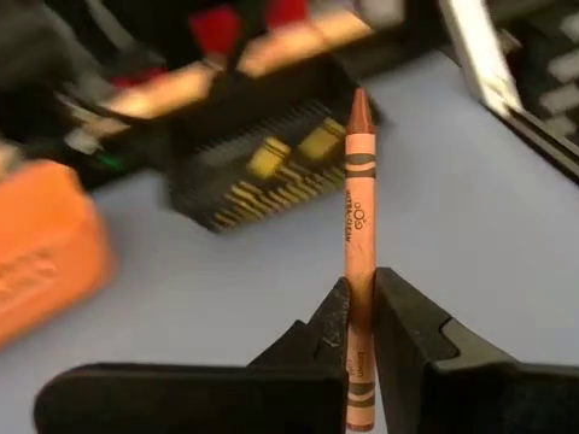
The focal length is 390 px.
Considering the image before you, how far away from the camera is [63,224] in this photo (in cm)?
33.2

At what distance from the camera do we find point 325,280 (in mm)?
242

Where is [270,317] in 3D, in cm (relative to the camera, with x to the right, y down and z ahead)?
(-1.1, 6.1, 23.6)

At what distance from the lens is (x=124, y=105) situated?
460 millimetres

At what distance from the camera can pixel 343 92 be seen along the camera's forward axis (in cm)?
32.2

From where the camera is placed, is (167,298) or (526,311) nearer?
(526,311)

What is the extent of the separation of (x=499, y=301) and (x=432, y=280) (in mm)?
37

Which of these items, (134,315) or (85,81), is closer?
(134,315)

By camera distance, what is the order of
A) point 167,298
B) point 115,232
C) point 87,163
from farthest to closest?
1. point 87,163
2. point 115,232
3. point 167,298

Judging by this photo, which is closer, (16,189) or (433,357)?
(433,357)

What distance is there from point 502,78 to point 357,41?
152mm

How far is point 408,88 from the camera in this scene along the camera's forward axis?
1.142 feet

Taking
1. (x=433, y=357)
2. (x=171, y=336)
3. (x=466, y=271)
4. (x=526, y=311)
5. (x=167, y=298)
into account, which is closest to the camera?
(x=433, y=357)

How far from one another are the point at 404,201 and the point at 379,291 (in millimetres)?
190

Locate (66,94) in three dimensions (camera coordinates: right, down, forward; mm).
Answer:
(-196, -108, 353)

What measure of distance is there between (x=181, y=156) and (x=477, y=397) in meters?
0.295

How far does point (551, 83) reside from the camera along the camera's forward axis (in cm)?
42.6

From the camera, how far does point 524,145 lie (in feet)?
0.891

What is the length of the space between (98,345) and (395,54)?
346 millimetres

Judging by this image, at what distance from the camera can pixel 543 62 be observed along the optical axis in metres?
0.405

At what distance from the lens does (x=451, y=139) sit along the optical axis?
29.3 cm

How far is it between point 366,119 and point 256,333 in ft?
0.542

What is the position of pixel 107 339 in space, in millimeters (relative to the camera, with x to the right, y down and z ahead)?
(-118, 80, 258)
